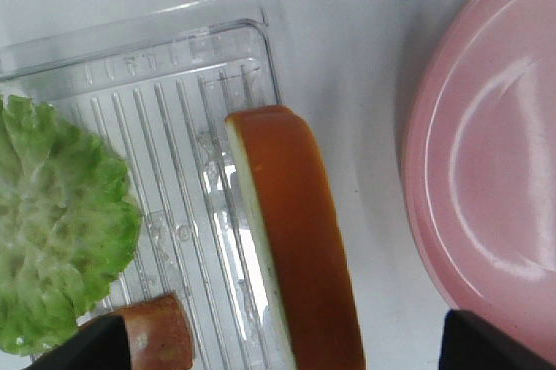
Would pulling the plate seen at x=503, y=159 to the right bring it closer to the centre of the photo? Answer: No
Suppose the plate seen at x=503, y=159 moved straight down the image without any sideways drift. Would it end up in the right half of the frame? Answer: Yes
